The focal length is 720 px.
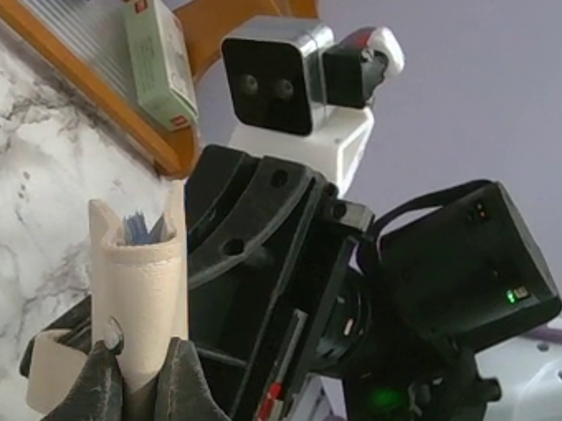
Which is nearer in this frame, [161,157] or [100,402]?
[100,402]

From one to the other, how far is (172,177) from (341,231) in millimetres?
383

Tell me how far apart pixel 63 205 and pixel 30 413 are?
0.514 feet

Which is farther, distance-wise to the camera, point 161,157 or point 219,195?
point 161,157

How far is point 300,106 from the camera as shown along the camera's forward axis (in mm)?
292

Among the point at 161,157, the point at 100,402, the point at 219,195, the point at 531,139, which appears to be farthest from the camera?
the point at 531,139

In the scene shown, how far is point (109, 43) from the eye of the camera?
0.599m

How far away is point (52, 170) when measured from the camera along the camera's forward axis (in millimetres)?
474

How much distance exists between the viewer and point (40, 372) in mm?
208

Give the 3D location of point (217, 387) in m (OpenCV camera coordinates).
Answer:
(-0.024, 0.065, 0.258)

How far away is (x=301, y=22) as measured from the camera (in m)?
0.291

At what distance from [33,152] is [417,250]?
0.264 m

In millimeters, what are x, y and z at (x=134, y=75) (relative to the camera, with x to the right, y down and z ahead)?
(-129, -118, 621)

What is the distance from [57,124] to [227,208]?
275mm

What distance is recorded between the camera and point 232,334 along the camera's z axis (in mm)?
262

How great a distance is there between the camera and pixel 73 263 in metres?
0.455

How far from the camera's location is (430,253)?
0.321 metres

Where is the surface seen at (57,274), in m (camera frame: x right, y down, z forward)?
(-0.141, 0.040, 0.433)

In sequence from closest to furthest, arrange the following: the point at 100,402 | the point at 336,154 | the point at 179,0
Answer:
the point at 100,402
the point at 336,154
the point at 179,0

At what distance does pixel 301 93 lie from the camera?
0.287 metres

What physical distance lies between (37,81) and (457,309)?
33.6 centimetres

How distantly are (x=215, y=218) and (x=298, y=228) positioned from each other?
0.032 meters
